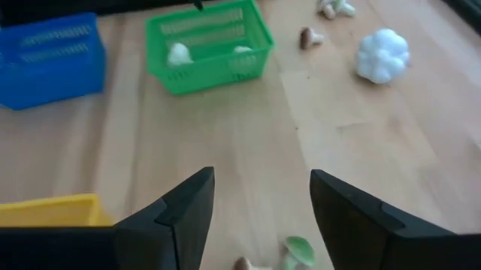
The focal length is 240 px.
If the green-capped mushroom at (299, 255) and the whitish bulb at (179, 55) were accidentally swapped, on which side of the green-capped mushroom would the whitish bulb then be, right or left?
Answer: right
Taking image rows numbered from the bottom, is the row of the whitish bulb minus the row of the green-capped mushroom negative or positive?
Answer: positive
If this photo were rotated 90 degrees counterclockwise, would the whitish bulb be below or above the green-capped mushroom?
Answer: below
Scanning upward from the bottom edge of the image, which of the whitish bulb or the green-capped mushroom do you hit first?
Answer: the green-capped mushroom
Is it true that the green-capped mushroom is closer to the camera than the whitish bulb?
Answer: yes
